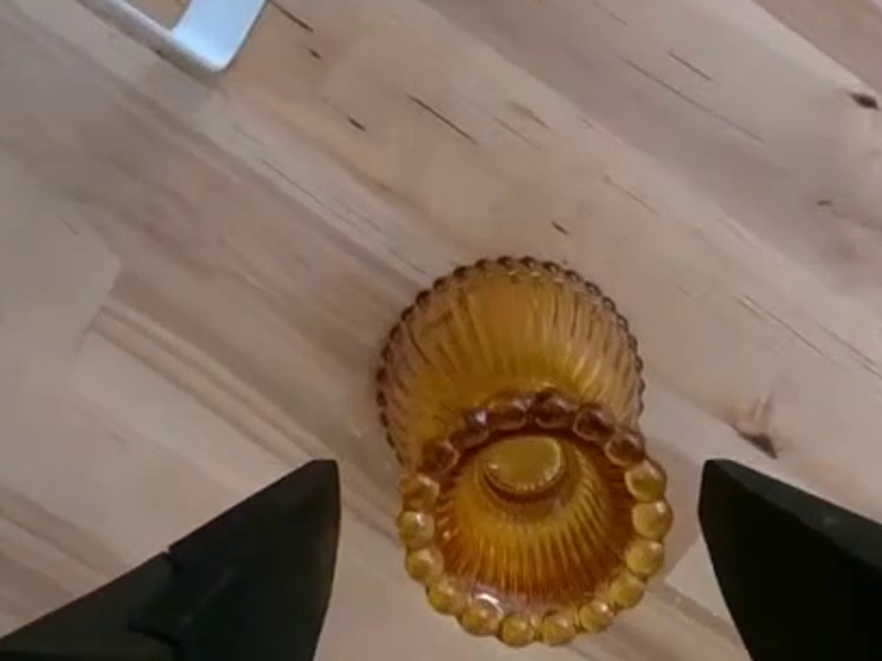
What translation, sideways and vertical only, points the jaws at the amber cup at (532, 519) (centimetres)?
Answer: left by 0.0, down by 0.9
